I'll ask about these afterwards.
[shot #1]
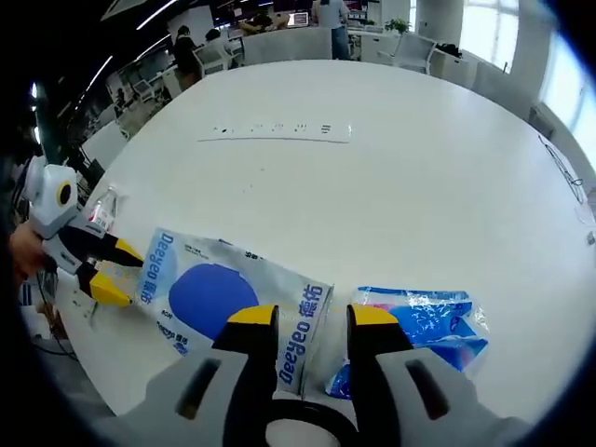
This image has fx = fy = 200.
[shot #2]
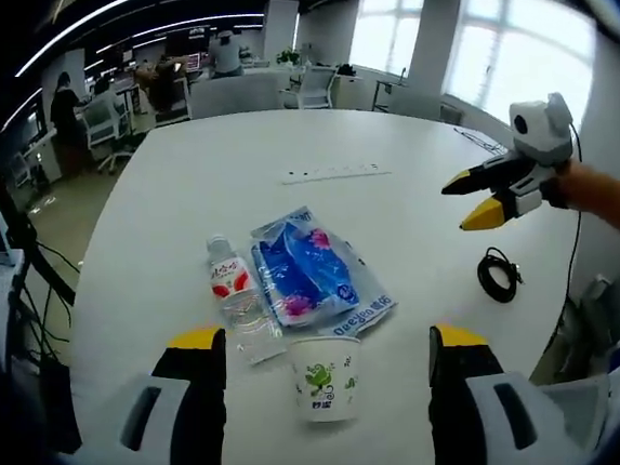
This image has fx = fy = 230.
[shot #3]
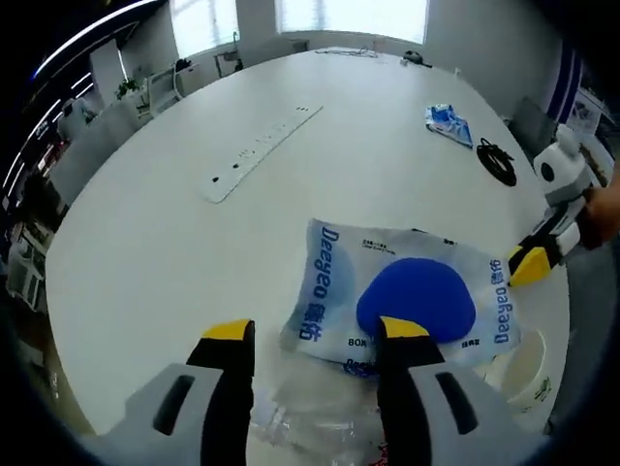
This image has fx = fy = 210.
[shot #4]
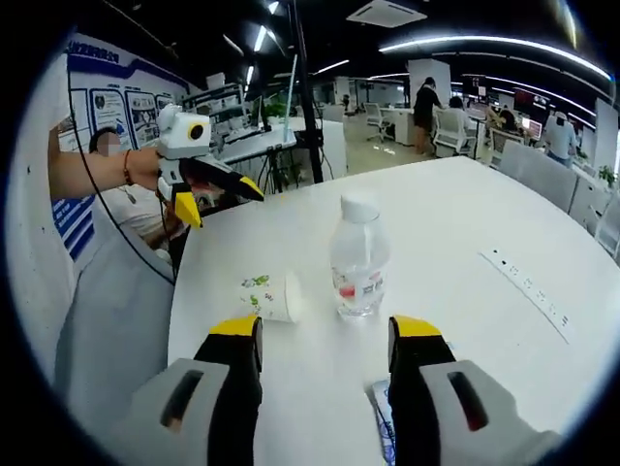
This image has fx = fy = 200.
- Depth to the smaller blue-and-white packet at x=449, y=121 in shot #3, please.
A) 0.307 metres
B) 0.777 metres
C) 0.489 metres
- A
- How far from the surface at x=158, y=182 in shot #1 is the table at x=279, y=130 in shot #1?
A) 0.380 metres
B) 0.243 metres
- B
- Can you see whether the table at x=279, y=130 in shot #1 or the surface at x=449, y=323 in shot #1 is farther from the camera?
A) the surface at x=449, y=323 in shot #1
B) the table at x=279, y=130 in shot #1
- B
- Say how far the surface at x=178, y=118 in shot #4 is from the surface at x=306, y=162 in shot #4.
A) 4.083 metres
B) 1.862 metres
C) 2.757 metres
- B
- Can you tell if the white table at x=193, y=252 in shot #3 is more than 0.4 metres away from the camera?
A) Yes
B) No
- B
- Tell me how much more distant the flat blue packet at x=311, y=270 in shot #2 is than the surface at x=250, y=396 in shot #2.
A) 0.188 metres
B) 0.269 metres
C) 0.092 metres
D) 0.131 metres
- C
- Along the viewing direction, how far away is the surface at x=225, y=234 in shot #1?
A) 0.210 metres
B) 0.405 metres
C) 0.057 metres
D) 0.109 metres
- A
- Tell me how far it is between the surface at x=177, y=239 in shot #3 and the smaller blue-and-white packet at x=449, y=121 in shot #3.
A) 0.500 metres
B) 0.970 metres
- A
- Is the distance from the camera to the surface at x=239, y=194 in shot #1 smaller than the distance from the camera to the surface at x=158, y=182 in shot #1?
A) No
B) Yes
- B
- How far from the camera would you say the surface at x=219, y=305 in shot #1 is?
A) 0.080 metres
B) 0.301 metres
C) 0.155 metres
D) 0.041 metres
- C
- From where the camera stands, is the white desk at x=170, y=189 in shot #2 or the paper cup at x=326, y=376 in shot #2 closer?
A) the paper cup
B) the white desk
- A
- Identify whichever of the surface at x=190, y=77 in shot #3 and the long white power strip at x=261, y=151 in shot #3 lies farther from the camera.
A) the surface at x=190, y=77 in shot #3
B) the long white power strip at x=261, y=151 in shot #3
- A
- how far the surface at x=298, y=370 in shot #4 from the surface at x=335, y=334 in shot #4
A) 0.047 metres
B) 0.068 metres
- B
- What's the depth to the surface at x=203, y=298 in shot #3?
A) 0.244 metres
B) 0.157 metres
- B
